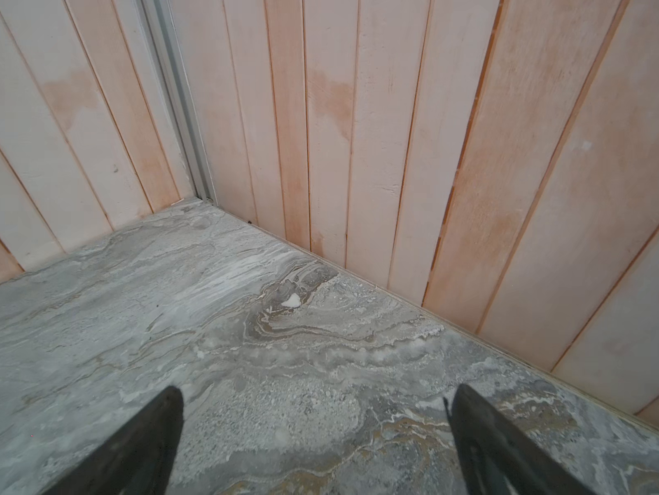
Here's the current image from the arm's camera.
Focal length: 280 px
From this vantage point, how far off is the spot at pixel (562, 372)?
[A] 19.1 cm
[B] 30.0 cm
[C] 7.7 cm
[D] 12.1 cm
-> [B] 30.0 cm
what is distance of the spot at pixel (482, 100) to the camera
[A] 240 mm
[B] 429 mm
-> [A] 240 mm
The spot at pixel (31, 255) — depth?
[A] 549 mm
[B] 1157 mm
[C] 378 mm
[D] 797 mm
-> [C] 378 mm
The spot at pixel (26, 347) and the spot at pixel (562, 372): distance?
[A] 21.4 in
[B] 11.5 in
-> [A] 21.4 in
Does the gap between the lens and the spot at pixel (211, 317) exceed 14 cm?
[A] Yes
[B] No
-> [A] Yes
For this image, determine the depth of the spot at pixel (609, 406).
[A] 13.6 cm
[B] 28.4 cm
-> [B] 28.4 cm
